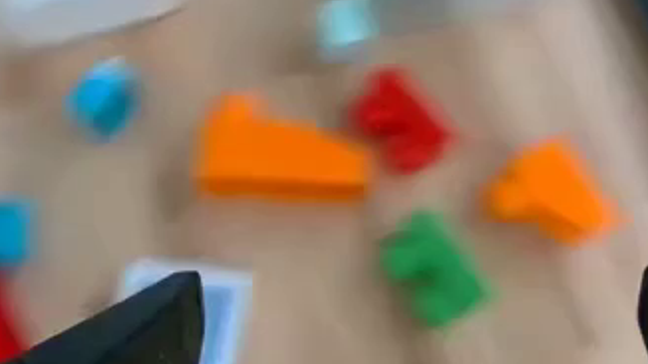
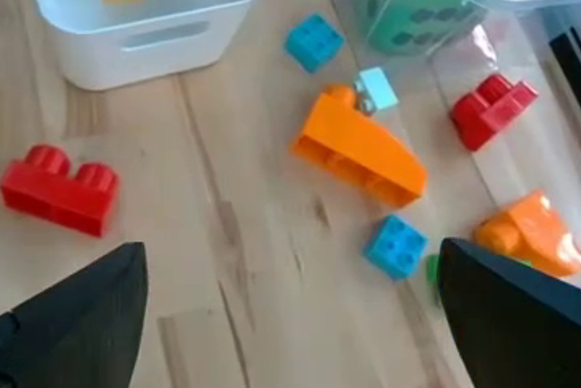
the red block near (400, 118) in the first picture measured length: 6 cm.
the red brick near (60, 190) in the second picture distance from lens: 31 cm.
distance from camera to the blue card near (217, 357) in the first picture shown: 34 cm.
